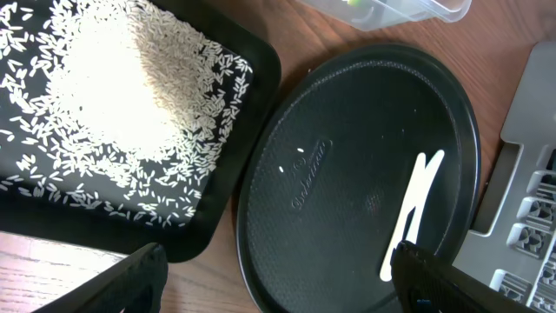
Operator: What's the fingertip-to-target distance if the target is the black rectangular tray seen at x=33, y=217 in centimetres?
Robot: Approx. 20.2 centimeters.
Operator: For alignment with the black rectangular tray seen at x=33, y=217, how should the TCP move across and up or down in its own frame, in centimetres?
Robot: Left by 17.4 centimeters, then down by 5.4 centimeters.
